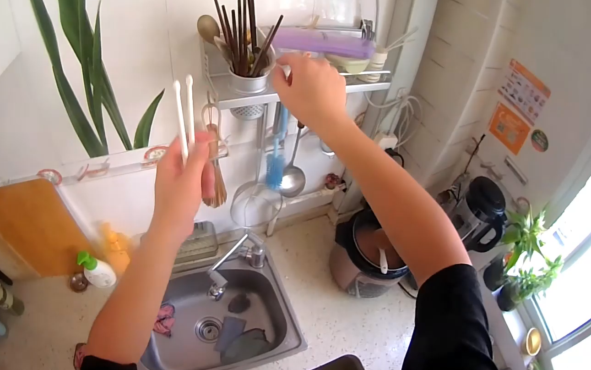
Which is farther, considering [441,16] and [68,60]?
[441,16]

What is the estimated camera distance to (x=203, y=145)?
1.135 ft

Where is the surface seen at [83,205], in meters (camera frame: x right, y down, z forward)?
(-0.567, 0.073, 0.610)

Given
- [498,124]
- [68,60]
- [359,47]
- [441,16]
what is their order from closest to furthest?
[68,60]
[359,47]
[441,16]
[498,124]

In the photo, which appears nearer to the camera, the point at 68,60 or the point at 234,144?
the point at 68,60

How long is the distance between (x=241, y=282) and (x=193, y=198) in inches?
30.89

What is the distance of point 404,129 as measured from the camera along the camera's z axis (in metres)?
0.862

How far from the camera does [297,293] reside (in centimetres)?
93.2

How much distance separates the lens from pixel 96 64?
1.290 feet

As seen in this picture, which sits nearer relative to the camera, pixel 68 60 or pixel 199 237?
pixel 68 60

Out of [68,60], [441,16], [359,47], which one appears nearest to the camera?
[68,60]

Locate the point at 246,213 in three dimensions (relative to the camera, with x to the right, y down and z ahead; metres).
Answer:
(-0.153, 0.091, 0.876)

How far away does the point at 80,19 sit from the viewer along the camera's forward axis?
1.035 ft

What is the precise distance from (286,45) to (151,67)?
0.263 metres

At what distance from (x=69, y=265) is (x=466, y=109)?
1.359m

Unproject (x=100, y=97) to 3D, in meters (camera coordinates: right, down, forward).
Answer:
(-0.381, -0.169, 0.442)

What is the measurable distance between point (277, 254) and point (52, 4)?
993 mm

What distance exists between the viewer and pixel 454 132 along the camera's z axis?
766mm

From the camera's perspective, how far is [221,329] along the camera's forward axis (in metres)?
0.968

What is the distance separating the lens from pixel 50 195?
535mm

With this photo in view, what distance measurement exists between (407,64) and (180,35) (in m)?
0.592

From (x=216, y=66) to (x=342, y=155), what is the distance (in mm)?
283

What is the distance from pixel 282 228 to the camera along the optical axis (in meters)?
1.085
